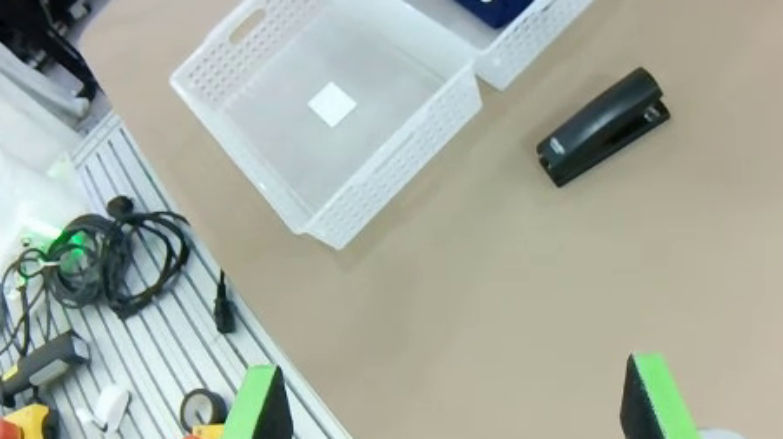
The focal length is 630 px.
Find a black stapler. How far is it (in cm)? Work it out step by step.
Position in the image: (629, 110)
Opposite edges: (544, 166), (659, 89)
Apparent size = sqrt((659 - 544)**2 + (166 - 89)**2) = 138 px
Actual size ~ 11.5 cm
Distance from the camera = focal length * actual size / apparent size = 630 * 11.5 / 138 = 52.5 cm
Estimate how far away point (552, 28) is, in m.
0.579
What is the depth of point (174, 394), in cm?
71.7
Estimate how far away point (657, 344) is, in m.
0.449
